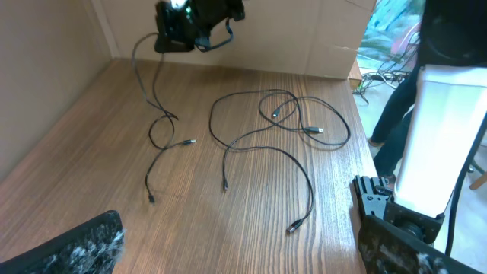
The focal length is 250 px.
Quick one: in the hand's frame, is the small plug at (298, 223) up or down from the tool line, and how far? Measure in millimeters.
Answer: down: 276 mm
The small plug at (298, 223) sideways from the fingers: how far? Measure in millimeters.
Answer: right: 102 mm
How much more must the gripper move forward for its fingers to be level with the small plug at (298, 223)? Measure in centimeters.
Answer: 27.3 cm
